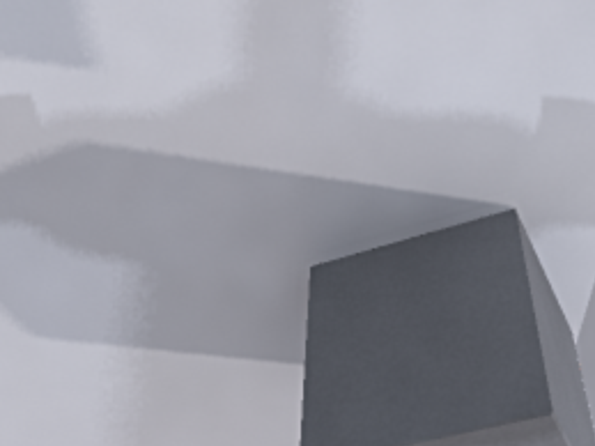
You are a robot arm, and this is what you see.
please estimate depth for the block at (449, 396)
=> 5.4 inches
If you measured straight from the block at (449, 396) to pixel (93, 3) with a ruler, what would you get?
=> 3.2 inches
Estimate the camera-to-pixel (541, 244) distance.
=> 6.4 inches
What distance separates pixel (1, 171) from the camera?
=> 6.1 inches
